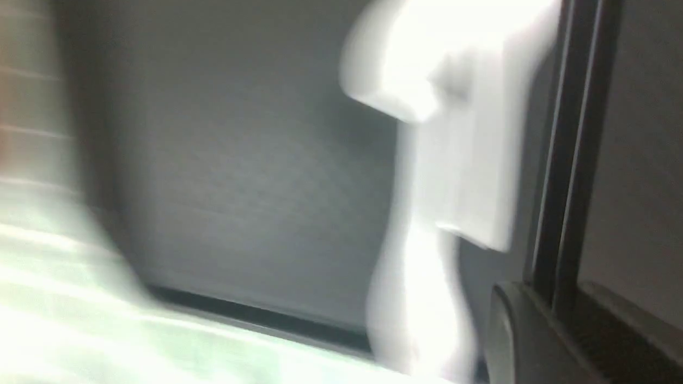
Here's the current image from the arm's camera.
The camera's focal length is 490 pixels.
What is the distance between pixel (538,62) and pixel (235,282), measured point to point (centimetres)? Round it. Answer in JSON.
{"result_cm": 25}
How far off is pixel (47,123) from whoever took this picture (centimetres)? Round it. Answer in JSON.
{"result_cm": 41}
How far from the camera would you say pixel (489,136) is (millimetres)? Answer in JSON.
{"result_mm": 272}
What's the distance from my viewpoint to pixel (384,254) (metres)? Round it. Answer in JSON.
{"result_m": 0.31}
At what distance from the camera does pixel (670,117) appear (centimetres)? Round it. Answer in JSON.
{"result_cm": 24}
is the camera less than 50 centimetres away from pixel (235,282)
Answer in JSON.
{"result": true}
